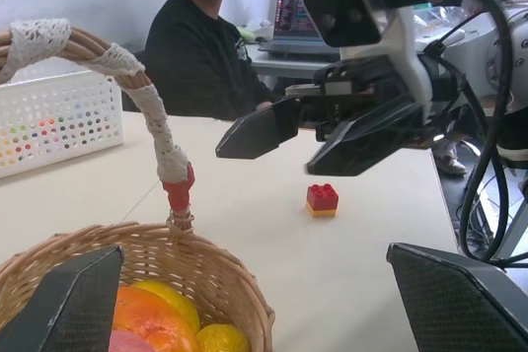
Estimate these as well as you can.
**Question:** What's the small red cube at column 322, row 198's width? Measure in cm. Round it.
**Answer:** 4cm.

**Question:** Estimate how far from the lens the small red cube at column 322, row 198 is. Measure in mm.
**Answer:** 486mm.

